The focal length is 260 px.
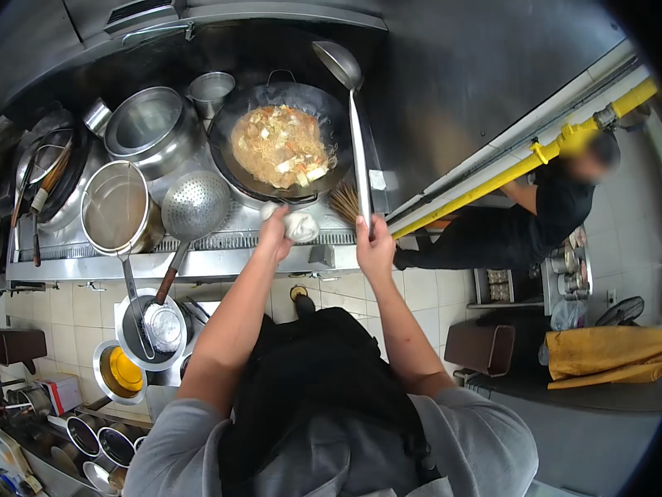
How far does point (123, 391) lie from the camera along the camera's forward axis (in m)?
0.62

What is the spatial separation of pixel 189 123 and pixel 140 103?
22.5 cm

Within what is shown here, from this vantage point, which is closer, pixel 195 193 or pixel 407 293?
pixel 195 193

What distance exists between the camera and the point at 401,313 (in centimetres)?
46.6

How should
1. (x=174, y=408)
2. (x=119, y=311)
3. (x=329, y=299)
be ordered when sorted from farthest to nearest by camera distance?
(x=329, y=299)
(x=119, y=311)
(x=174, y=408)

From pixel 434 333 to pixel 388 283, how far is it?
4.772 ft

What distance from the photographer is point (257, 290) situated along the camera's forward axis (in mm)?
459

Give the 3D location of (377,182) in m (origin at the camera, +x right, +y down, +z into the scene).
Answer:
(0.166, -0.232, 0.870)

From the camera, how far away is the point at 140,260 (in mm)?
611

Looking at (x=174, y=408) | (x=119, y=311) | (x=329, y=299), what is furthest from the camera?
(x=329, y=299)

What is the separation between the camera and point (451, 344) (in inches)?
64.02

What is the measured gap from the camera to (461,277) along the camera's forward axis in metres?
1.76

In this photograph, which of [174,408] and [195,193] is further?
[195,193]

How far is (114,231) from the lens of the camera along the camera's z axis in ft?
1.62

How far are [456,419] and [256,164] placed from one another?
76.2cm

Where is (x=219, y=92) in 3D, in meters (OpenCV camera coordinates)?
(-0.396, -0.586, 0.745)

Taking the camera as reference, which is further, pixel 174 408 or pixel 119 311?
pixel 119 311

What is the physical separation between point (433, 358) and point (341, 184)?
59.4 centimetres

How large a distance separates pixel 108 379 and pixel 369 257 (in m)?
1.06

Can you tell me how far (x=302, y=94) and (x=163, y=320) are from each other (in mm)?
1000

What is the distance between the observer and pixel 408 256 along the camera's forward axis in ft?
5.29

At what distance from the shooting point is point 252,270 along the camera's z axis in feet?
1.52

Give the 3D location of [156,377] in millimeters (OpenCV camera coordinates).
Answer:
(-719, 541, 777)
